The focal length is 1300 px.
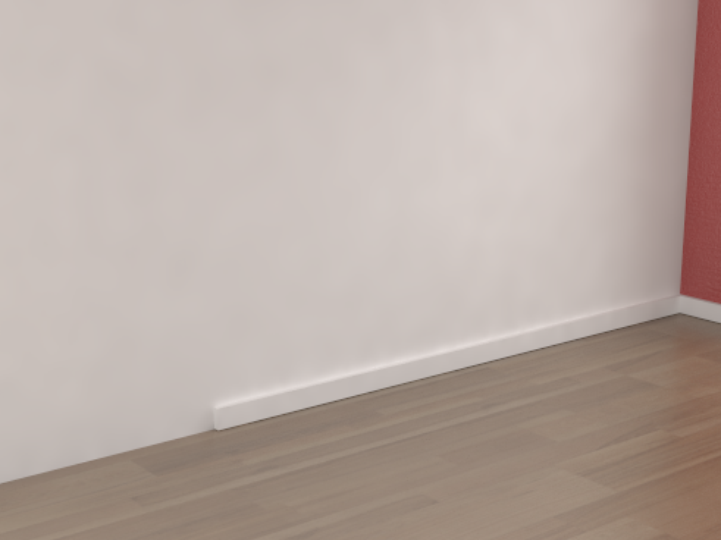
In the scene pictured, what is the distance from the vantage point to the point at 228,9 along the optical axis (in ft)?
10.6

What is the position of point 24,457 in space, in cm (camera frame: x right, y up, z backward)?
(-81, -45, -311)

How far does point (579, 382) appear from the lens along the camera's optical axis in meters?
3.81

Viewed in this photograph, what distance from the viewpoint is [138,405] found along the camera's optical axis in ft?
10.8

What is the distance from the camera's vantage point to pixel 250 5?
3278 millimetres

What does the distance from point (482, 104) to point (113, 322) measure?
1.30m

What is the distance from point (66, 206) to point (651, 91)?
207 centimetres

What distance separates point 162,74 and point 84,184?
330mm

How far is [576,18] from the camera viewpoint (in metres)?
3.99

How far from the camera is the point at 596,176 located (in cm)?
418

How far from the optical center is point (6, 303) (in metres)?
3.01

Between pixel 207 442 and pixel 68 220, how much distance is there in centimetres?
69

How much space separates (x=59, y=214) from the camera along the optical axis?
3058mm

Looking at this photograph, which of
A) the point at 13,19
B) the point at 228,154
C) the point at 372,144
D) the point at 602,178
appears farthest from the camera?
the point at 602,178

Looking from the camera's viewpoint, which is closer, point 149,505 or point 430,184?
point 149,505

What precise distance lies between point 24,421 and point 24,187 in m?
0.56

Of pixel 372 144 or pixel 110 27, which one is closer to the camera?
pixel 110 27

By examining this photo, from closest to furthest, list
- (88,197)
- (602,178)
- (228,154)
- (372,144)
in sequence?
1. (88,197)
2. (228,154)
3. (372,144)
4. (602,178)

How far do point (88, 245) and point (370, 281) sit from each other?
0.89 metres

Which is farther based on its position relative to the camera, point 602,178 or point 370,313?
point 602,178

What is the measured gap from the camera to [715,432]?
3.40 m

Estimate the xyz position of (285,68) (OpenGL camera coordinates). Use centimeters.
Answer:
(-19, 52, -338)

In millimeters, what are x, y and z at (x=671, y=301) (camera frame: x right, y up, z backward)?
(1072, -110, -4502)
